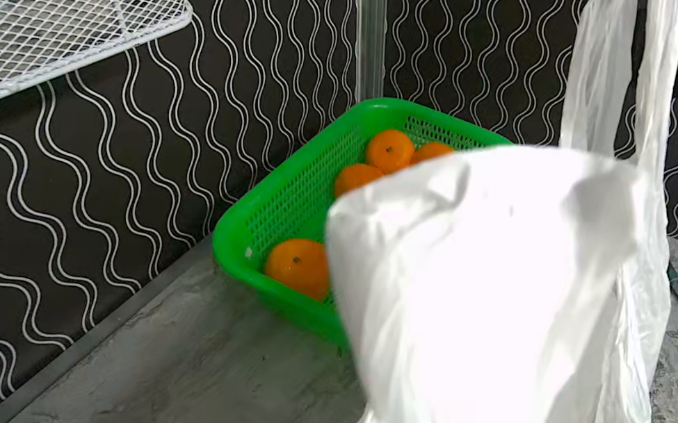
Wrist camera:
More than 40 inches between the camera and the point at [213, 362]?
no
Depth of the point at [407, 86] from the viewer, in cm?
The point at [407, 86] has a depth from the camera of 86.3 centimeters.
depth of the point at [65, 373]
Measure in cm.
The point at [65, 373] lies at roughly 52.7 centimeters from the camera.
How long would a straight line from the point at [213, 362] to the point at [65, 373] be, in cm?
From the point at [213, 362] to the point at [65, 373] it is 13.5 centimeters.
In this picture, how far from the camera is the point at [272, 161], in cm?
The camera is separated from the point at [272, 161] by 76.3 centimeters.
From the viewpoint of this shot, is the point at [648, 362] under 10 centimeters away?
no
